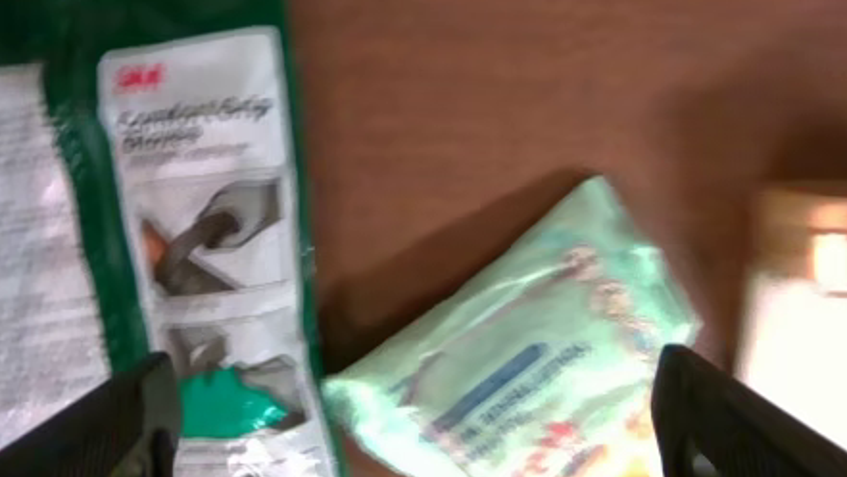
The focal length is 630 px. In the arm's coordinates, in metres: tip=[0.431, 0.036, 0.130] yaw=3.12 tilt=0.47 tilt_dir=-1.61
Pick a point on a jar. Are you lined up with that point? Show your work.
Jar: pixel (834, 337)
Where the gripper would land: (414, 259)
Error right in the picture ≈ 0.132 m
Error up in the picture ≈ -0.018 m
Picture right, in the arm's axes = (cos(yaw), sin(yaw)) = (cos(3.12), sin(3.12)) = (-1.000, 0.022)
Picture up, in the arm's axes = (-sin(yaw), cos(yaw)) = (-0.022, -1.000)
Move = error right × picture right + error up × picture up = 0.132 × (-1.000, 0.022) + (-0.018) × (-0.022, -1.000) = (-0.132, 0.021) m
Target = tip + move = (0.431, 0.036) + (-0.132, 0.021) = (0.299, 0.057) m
Distance to move = √((-0.132)² + 0.021²) = 0.134 m
Lined up (within 0.02 m)? 0.134 ≥ 0.02, so no
